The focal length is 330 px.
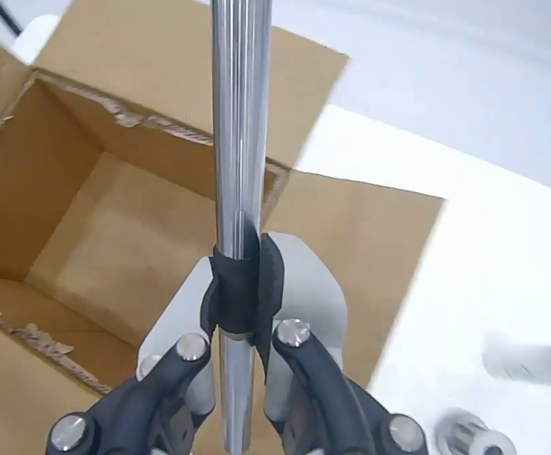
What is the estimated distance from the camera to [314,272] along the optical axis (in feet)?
0.33

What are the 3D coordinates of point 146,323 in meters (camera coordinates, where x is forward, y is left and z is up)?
(0.393, 0.161, -0.122)

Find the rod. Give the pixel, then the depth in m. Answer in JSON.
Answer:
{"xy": [241, 90], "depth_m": 0.092}

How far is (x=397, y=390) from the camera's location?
0.38 metres

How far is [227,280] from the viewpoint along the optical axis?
114mm

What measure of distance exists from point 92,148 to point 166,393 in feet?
1.54

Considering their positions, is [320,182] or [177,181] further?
[177,181]

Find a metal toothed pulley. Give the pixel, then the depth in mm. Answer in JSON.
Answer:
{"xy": [477, 446], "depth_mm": 307}

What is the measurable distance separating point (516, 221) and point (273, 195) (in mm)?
350

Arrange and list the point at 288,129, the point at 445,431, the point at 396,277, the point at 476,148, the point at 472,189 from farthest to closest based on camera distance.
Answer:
the point at 476,148, the point at 472,189, the point at 445,431, the point at 288,129, the point at 396,277

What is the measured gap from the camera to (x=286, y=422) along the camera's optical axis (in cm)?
8.5

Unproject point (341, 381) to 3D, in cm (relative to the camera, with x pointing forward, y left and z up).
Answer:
(7.4, -1.5, -3.6)

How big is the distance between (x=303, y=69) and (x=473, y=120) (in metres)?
1.11

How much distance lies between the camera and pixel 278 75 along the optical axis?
0.996 ft

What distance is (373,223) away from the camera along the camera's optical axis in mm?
235

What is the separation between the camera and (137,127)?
1.102 feet

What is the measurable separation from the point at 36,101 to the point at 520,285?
0.61m

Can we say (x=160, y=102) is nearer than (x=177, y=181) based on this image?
Yes

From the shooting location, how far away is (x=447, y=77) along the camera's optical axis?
123.3 cm

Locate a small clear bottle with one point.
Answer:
(541,365)
